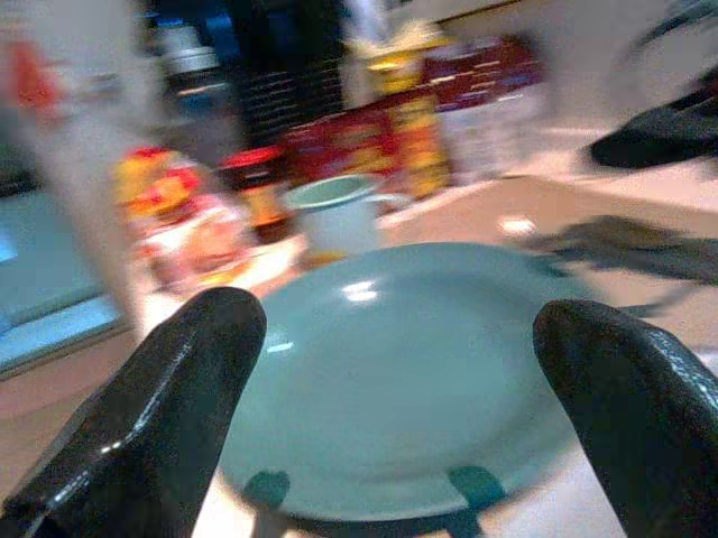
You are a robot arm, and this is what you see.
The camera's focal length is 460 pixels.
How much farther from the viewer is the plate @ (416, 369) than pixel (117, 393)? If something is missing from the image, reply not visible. It's 21.2 centimeters farther away.
